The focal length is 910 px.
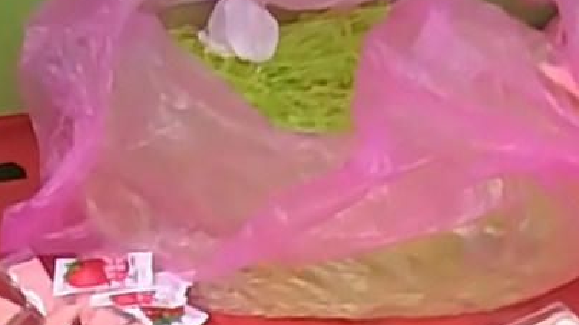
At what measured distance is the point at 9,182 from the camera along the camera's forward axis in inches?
22.86

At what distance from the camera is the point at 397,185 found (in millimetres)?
491

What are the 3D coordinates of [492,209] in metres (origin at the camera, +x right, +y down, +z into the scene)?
(0.107, 0.025, 0.494)

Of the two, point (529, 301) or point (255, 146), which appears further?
point (529, 301)

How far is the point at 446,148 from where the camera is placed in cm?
47.3

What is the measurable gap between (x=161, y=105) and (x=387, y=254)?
15.0 cm

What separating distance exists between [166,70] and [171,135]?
0.151 feet

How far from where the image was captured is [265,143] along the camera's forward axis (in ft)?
1.611

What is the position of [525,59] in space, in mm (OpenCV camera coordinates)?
(142, -62, 573)

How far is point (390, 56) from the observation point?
536 mm

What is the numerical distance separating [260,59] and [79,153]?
15.7 cm

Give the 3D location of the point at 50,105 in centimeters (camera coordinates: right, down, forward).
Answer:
(-13.5, -3.3, 50.9)

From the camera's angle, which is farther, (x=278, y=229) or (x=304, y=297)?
(x=304, y=297)

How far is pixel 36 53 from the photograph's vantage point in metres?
0.513

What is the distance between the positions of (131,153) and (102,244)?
0.209 ft

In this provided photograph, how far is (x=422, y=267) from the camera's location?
20.25 inches

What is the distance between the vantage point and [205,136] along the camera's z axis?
0.503 m

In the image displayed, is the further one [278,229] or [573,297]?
[573,297]

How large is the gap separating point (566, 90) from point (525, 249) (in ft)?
0.381

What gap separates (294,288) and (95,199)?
13.0 cm

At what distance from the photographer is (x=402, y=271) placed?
1.690ft
